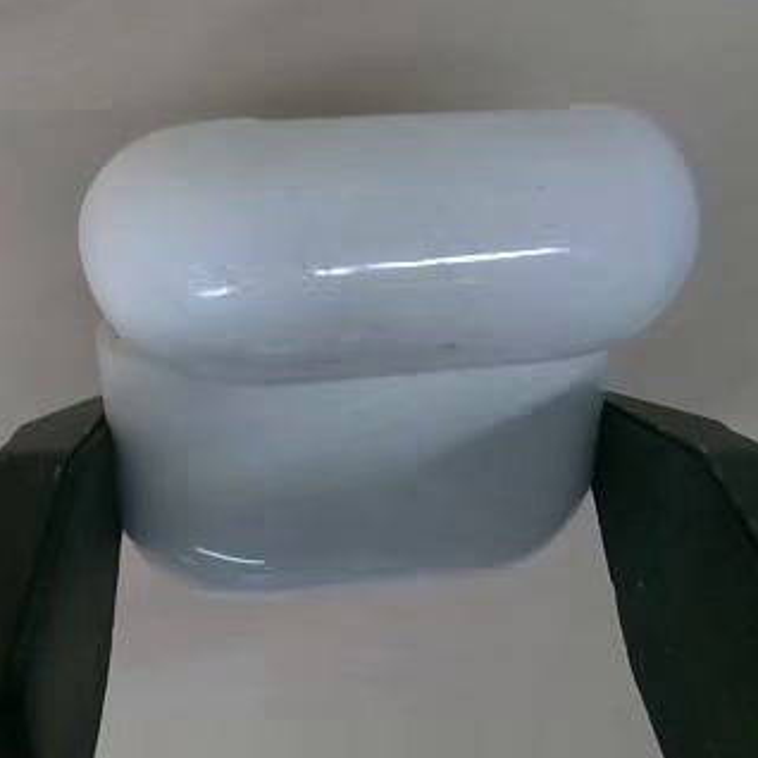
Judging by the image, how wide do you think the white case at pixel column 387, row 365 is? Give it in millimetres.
Close to 47 mm.
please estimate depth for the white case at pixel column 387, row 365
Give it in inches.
That's 3 in.
